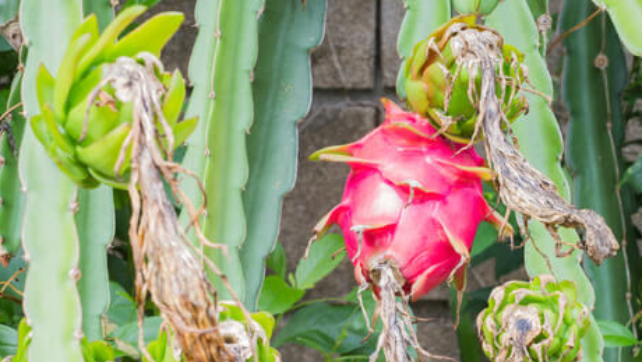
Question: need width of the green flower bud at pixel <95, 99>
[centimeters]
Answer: I'd estimate 8.6 centimetres.

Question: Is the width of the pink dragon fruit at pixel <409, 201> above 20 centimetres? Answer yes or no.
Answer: No

